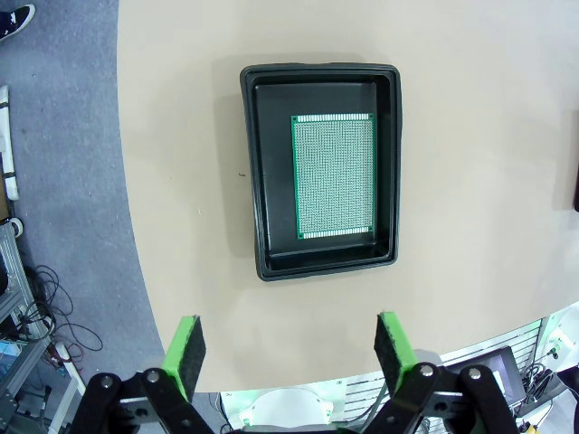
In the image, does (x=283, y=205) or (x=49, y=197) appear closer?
(x=283, y=205)

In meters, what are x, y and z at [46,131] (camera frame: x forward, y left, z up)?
(0.975, 0.937, 0.347)

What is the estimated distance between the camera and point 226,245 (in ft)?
1.033

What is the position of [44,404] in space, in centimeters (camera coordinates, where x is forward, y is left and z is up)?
(123.9, 137.7, -103.0)

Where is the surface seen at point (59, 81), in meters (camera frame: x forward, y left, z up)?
(0.926, 0.865, 0.525)

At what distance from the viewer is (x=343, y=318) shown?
14.29 inches

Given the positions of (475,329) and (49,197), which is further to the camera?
(49,197)

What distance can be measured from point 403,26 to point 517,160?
0.218 meters

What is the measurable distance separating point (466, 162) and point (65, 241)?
138.3 centimetres

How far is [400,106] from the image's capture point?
0.867 feet

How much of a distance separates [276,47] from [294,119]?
6.9 centimetres

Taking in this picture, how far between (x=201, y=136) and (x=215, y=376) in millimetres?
283

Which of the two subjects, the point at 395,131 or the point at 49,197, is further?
the point at 49,197

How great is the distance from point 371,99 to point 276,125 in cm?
9.3

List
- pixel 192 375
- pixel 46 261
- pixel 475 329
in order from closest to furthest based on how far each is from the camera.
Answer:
1. pixel 192 375
2. pixel 475 329
3. pixel 46 261

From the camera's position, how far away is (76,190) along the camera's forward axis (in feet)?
3.504

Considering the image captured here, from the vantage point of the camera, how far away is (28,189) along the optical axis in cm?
102.7

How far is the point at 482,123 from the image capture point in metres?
0.312

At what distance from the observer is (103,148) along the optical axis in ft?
3.411

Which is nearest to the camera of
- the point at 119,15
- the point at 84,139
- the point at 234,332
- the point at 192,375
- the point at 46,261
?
the point at 192,375

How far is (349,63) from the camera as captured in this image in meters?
0.246

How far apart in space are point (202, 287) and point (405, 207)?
9.00 inches

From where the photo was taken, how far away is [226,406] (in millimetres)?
553
